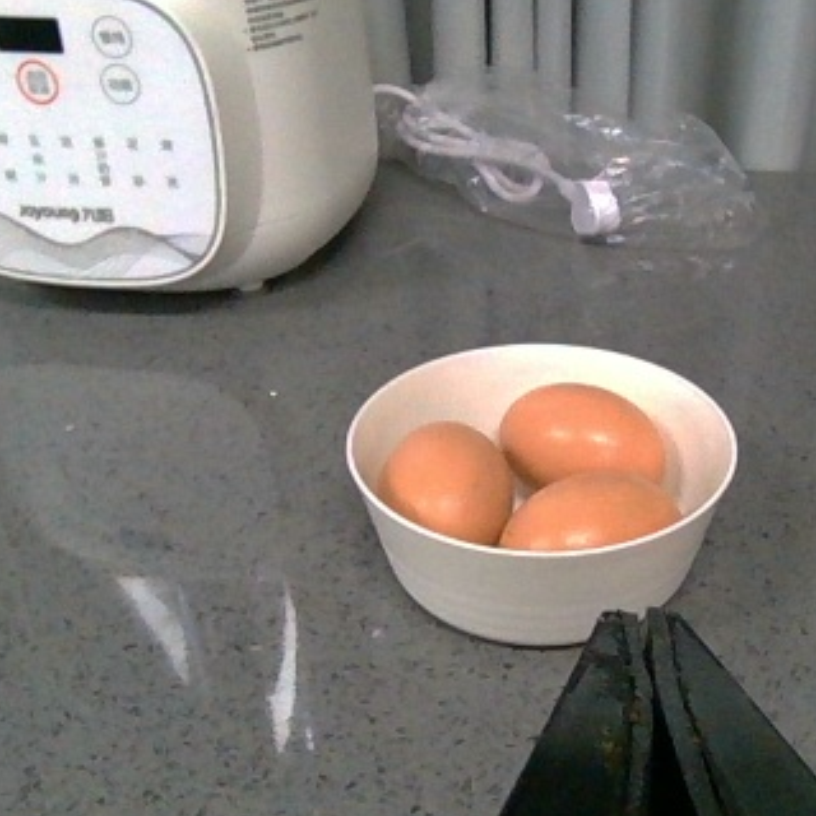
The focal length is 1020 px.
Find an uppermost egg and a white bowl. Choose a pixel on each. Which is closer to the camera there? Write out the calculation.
Uppermost egg: pixel (562, 427), depth ≈ 33.7 cm
White bowl: pixel (521, 597), depth ≈ 27.8 cm
Compare the depths: 27.8 < 33.7
Closer to the camera: white bowl
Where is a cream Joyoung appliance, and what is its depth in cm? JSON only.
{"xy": [126, 29], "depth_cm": 41.4}
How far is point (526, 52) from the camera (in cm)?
68.1
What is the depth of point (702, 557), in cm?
34.0
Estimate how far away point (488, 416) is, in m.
0.358
